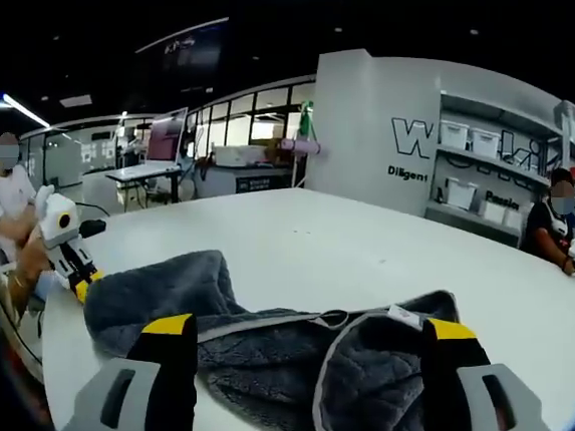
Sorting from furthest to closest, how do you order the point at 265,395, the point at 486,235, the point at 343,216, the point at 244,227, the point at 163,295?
the point at 486,235 → the point at 343,216 → the point at 244,227 → the point at 163,295 → the point at 265,395

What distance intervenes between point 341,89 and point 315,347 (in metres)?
3.04

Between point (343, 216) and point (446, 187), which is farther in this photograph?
point (446, 187)

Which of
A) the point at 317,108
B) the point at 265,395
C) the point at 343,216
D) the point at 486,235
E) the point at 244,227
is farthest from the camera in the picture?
the point at 317,108

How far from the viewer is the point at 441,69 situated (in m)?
1.63

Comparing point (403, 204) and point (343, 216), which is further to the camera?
point (403, 204)

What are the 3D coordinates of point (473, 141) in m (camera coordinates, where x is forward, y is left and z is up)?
(1.272, -1.633, 0.696)

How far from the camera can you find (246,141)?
4.78 m

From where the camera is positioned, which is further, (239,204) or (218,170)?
(218,170)

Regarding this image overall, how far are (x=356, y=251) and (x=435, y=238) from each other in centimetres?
35.1

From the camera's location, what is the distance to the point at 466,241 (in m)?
0.57

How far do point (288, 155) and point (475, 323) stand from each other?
9.544ft

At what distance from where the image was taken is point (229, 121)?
5.07 metres

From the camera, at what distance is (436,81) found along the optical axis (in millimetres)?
1733

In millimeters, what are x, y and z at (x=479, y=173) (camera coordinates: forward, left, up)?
(1642, -2143, 512)

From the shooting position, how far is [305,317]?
170mm

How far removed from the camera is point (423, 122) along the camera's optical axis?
1.99 meters

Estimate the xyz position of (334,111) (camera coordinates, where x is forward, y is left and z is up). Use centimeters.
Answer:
(260.1, -61.5, 142.2)

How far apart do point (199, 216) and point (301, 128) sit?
7.155ft

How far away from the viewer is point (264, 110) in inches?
168.66

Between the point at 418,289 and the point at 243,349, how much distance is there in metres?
0.31

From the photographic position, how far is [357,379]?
0.12m

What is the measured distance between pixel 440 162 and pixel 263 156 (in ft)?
7.40
